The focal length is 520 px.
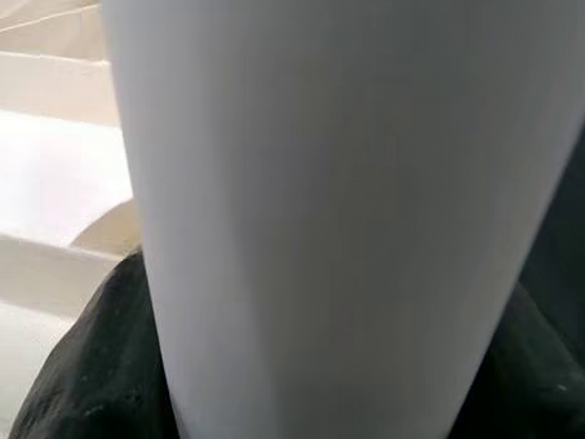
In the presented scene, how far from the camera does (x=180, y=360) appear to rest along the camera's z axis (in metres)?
0.058

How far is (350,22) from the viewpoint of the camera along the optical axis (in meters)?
0.044

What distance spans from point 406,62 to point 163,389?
0.145 ft

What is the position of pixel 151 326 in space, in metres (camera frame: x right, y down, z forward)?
(-0.017, 0.013, 0.063)

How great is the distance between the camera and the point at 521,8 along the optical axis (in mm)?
45

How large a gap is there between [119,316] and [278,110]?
1.33 inches

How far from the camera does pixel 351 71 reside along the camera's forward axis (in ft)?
0.149

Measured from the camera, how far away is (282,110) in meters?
0.048

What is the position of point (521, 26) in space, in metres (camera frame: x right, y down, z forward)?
(0.020, -0.017, 0.046)

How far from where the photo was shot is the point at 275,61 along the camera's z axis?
4.6 centimetres

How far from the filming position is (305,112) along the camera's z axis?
0.048 meters

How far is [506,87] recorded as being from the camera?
4.9 centimetres

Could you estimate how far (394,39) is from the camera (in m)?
0.044

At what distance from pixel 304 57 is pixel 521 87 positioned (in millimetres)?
20

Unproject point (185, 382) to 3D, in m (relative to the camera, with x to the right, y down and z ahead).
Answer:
(-0.012, 0.018, 0.059)

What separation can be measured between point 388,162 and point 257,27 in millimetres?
17
